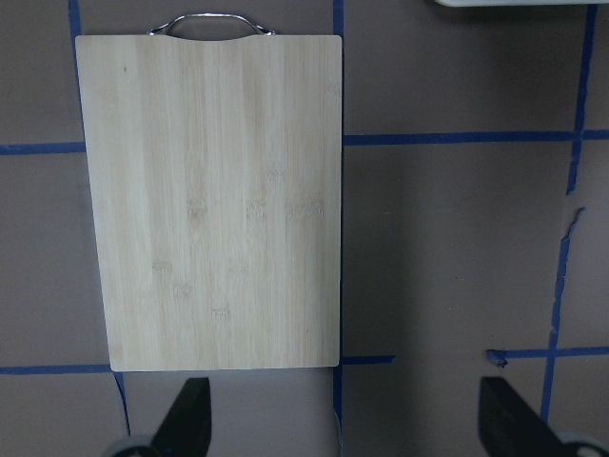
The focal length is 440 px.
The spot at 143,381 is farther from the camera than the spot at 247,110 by 7.1 centimetres.
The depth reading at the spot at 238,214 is 43.4 centimetres.
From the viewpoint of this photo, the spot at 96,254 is 45.0 centimetres away.
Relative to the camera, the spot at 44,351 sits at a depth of 47.2 centimetres.
